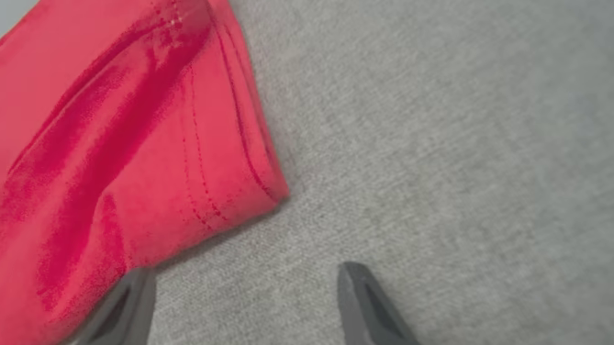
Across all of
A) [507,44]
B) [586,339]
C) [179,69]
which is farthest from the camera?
[179,69]

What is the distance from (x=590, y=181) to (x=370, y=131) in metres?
0.04

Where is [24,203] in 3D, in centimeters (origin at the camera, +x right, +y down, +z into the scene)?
(-9.8, 1.0, 14.6)

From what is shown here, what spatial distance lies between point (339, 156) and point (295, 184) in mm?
13

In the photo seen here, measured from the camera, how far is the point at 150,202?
117 millimetres

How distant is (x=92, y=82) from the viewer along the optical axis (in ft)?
0.45

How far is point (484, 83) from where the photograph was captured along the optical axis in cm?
10.7

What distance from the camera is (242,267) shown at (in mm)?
113

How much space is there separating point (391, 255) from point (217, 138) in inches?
2.18

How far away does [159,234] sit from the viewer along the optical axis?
11.5cm

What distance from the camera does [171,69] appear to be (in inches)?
5.61

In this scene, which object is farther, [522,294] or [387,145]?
[387,145]

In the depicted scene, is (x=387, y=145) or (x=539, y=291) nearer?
(x=539, y=291)

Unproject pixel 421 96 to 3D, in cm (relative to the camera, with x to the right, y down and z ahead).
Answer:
(2.6, -1.7, 11.2)

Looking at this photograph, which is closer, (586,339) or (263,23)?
(586,339)

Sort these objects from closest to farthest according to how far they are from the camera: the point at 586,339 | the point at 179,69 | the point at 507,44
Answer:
the point at 586,339 → the point at 507,44 → the point at 179,69

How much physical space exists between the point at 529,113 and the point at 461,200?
2.2cm

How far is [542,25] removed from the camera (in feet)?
0.35

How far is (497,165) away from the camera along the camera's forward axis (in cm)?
9.8

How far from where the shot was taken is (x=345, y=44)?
0.425ft

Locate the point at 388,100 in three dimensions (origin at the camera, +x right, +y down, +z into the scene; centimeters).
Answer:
(1.9, -1.7, 11.5)

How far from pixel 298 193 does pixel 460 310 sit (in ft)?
0.15

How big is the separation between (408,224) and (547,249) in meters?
0.03
